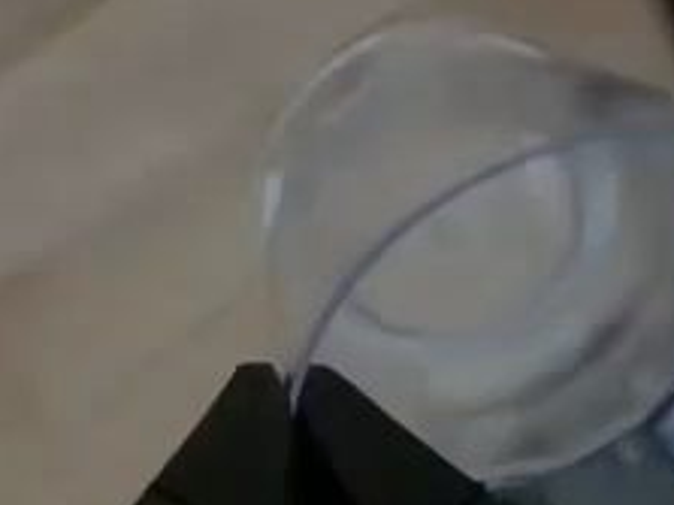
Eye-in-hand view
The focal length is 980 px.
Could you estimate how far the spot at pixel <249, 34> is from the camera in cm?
28.0 centimeters
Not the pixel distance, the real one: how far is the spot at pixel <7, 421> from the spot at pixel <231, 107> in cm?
12.1 centimeters
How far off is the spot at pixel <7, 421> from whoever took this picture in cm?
29.8 centimeters
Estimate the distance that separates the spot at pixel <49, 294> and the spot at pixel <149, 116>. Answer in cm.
6.2 centimeters
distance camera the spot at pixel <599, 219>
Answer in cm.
18.4 centimeters
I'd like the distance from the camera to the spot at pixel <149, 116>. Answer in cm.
27.9 centimeters
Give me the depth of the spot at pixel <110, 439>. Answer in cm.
31.3 centimeters
